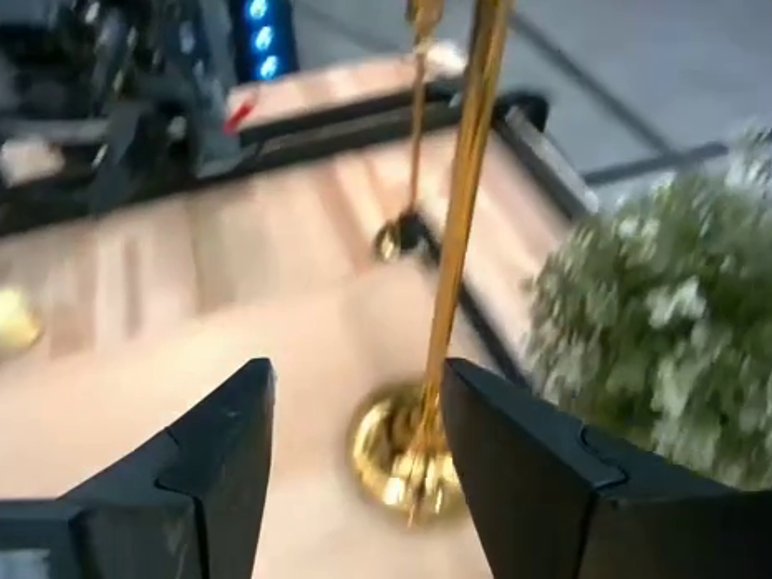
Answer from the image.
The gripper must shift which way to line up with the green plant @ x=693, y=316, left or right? right
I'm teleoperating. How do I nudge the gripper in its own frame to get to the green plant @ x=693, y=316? 143 mm to the right / 28 mm down / 106 mm forward
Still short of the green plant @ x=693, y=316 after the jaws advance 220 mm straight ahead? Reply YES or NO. NO
